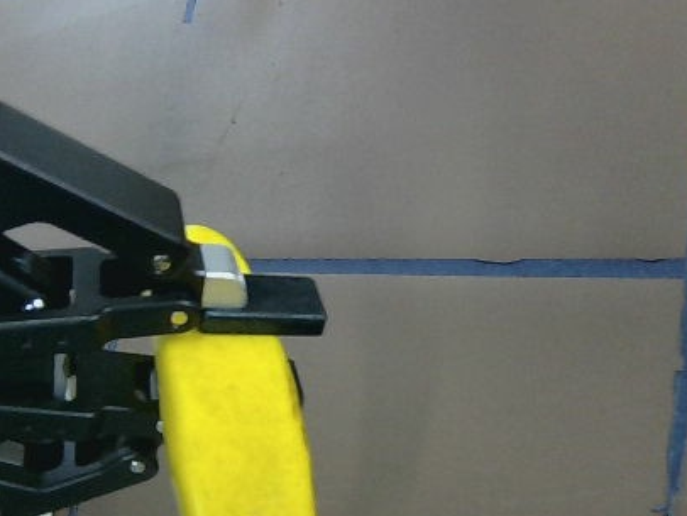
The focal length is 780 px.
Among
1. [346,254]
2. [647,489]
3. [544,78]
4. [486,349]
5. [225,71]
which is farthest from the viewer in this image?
[225,71]

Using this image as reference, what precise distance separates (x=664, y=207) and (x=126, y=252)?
0.911ft

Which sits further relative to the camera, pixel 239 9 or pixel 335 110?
pixel 239 9

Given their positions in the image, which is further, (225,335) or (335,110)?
(335,110)

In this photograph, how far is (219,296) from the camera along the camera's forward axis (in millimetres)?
219

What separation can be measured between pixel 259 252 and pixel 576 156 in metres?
0.213

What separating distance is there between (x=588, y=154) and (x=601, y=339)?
99 millimetres

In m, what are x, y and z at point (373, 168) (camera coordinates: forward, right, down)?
(0.492, 0.018, -0.056)

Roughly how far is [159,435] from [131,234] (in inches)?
2.63

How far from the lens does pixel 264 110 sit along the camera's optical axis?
0.563 m

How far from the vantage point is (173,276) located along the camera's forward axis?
8.35 inches

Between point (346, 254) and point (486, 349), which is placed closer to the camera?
point (486, 349)

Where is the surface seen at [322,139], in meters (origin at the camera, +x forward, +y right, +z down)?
(0.523, -0.014, -0.078)

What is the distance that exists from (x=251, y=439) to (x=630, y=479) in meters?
0.209

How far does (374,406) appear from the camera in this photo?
1.441 feet

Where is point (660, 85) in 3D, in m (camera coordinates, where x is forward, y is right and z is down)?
(0.403, 0.159, -0.086)

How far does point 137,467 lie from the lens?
228 mm

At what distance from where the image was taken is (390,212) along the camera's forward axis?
18.66 inches

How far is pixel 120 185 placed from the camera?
0.677ft

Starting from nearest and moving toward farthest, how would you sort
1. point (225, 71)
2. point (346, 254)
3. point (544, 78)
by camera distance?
point (544, 78)
point (346, 254)
point (225, 71)

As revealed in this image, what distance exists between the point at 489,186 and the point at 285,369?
0.240 m

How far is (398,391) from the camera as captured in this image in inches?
17.08

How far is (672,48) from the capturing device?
1.333ft
